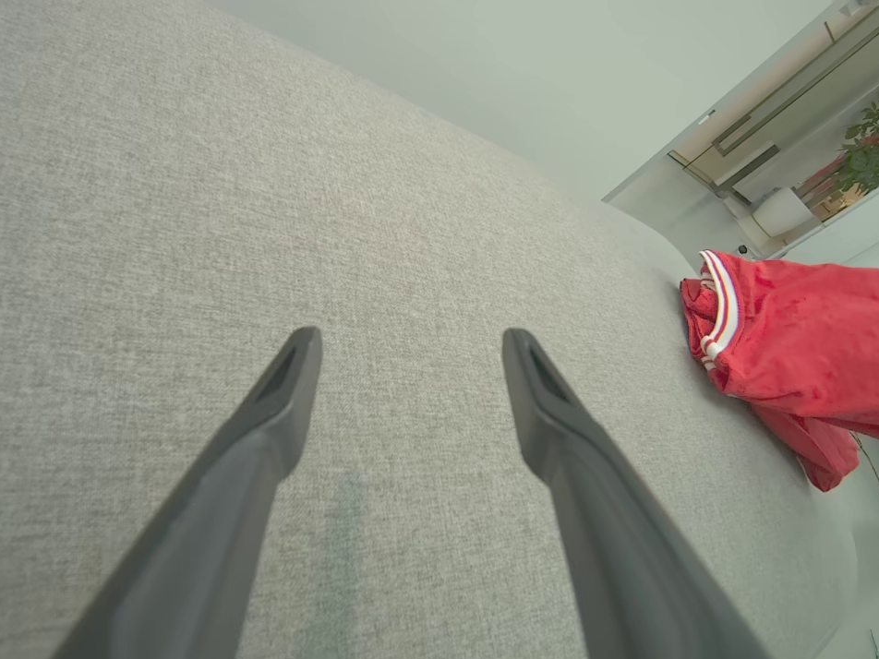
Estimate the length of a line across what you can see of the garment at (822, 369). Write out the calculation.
Physical size ~ 20.3 cm
Edges: (810, 482), (834, 264)
Apparent size = sqrt((834 - 810)**2 + (482 - 264)**2) = 219 px
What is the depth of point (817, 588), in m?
0.348
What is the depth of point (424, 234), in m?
0.243
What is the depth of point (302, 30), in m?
0.551
